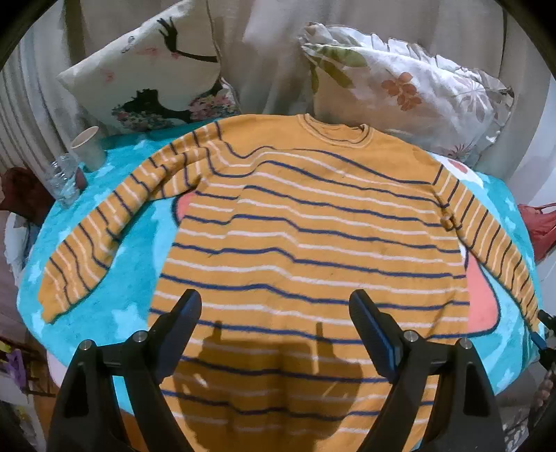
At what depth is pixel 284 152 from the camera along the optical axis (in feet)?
0.894

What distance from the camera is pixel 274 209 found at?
0.245 m

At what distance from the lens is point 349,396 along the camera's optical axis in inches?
5.68

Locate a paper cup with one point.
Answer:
(87, 146)

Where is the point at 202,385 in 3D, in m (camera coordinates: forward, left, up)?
(0.150, 0.068, -0.139)

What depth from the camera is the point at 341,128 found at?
35.4 cm

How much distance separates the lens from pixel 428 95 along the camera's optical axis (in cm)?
25.0

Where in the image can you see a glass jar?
[64, 177]

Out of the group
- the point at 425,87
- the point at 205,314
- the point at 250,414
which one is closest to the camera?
the point at 250,414

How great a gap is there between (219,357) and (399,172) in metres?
0.349

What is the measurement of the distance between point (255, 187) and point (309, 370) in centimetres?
20.8

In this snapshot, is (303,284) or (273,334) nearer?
(273,334)

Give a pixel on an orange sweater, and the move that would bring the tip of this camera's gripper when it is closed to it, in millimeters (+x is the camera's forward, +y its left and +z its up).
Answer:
[313,223], offset (124, -45, 46)

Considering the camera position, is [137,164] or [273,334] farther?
[137,164]

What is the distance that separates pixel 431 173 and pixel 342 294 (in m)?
0.290

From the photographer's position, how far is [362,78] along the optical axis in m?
0.270

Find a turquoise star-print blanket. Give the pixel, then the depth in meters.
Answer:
(132, 278), 0.220 meters

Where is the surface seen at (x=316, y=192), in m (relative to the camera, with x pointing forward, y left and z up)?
(0.274, -0.053, 0.052)

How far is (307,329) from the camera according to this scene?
18.8 centimetres

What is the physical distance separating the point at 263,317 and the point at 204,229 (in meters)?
0.129

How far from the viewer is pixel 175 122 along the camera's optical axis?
0.362 m
